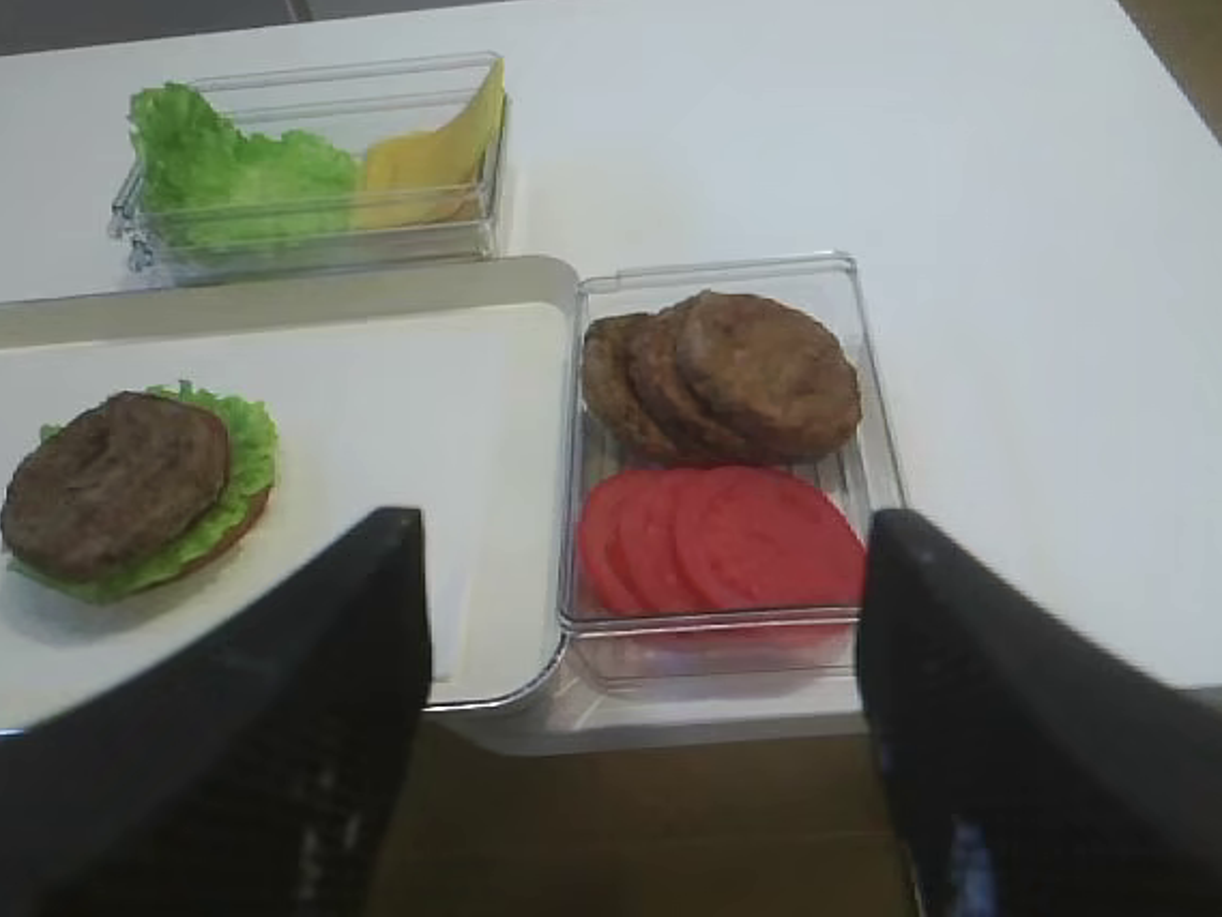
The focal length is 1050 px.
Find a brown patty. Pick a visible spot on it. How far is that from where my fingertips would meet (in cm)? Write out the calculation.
Where the fingertips would meet: at (644, 584), depth ≈ 12.2 cm
Brown patty: at (763, 364), depth ≈ 45.9 cm
Ahead = object depth - fingertip depth = 45.9 - 12.2 = 33.7 cm
Right of the fingertips ≈ 5.1 cm
Down from the fingertips ≈ -2.7 cm
Total distance = √(ahead² + right² + down²) = √(33.7² + 5.1² + (-2.7)²) = 34.2 cm
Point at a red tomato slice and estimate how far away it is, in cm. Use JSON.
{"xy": [615, 497], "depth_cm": 42.5}
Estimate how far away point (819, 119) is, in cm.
66.6
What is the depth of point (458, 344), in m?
0.549
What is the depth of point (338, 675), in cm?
9.4
